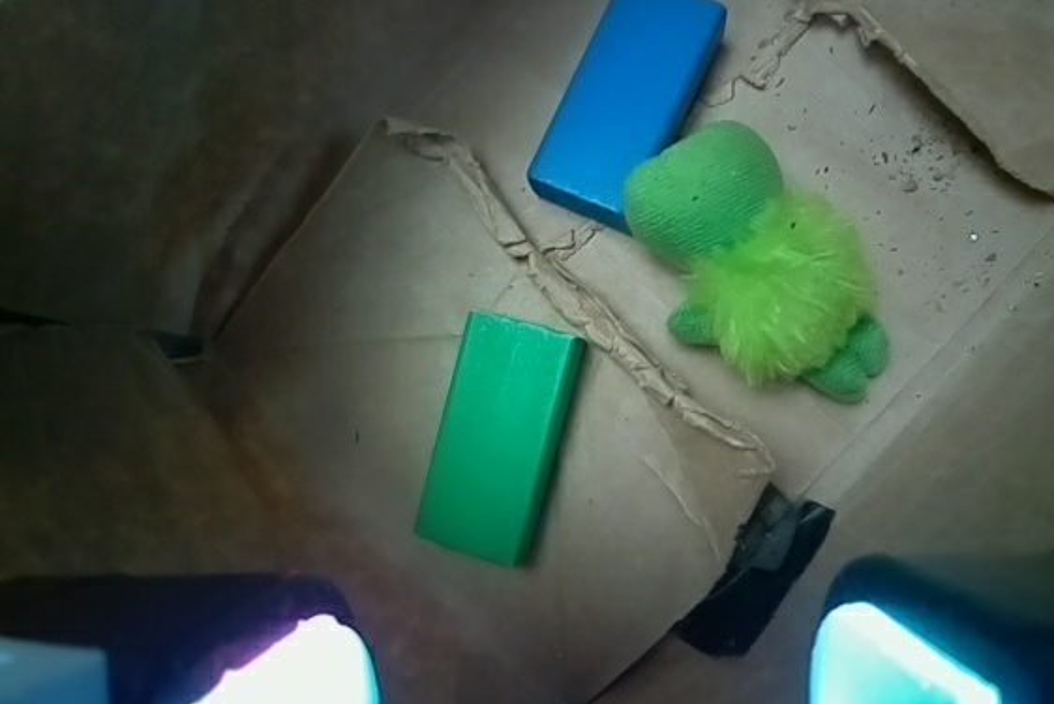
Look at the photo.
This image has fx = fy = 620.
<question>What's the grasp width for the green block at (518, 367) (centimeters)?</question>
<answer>3.3 cm</answer>
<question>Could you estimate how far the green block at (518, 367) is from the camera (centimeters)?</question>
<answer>16.8 cm</answer>
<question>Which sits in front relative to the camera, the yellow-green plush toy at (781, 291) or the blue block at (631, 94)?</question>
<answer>the yellow-green plush toy</answer>
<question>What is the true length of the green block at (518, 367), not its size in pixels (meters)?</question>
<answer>0.066 m</answer>
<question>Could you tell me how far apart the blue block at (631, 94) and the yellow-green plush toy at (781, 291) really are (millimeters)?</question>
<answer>70 mm</answer>
